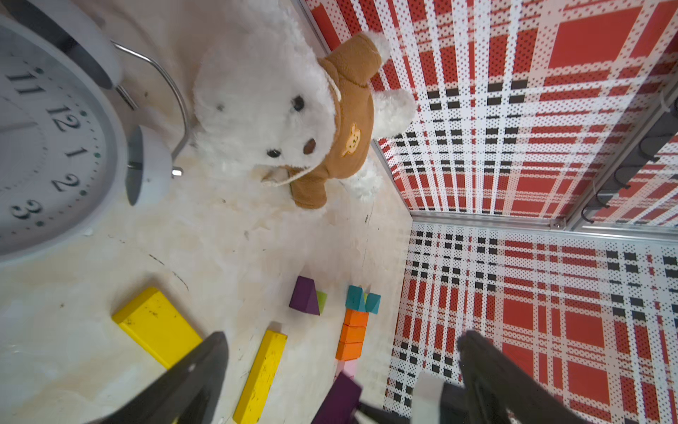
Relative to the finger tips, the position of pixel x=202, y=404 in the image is lower.
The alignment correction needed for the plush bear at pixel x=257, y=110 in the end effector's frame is 0.064 m to the left and 0.070 m up.
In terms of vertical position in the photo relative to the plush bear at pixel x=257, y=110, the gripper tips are further down.
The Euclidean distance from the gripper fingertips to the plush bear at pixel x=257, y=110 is 0.160 m.
